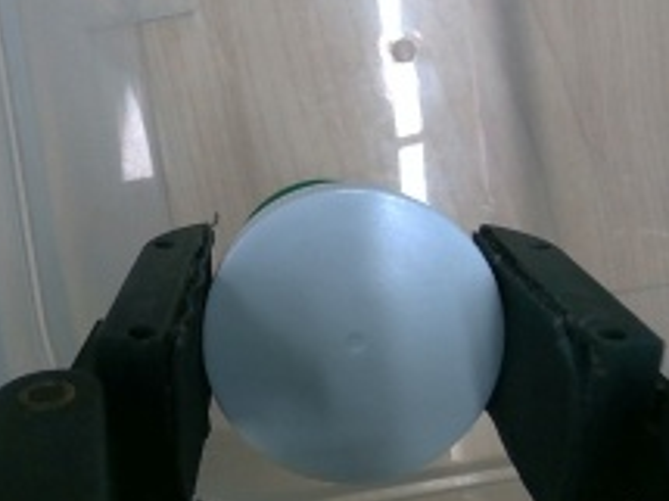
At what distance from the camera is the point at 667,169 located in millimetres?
186

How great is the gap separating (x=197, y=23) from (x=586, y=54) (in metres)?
0.103

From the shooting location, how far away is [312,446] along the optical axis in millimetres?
89

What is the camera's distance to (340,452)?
0.089 m

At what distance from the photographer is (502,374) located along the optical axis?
0.303 ft

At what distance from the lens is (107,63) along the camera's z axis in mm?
173

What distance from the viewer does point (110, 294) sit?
178mm

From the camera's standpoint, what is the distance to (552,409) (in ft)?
0.259

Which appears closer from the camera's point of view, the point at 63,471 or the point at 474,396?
the point at 63,471

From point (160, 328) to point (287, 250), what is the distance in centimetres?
2.0

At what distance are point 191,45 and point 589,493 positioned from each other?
14.2 cm

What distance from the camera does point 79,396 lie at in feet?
0.220

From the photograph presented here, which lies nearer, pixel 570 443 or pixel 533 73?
pixel 570 443

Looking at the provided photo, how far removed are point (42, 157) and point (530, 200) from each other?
130 millimetres

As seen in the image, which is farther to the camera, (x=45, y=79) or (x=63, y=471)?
(x=45, y=79)

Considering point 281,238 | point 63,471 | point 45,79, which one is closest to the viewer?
point 63,471

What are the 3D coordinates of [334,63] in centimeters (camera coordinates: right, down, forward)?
(0.0, -4.9, 17.7)

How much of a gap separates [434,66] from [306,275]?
110mm

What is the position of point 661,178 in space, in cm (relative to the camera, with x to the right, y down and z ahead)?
(8.7, -1.9, 18.6)

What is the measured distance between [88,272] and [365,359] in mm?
113

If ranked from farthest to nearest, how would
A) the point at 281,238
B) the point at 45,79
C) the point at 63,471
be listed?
the point at 45,79
the point at 281,238
the point at 63,471

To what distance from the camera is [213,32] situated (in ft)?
0.572

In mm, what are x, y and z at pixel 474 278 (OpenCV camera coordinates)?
(18, 4, 89)
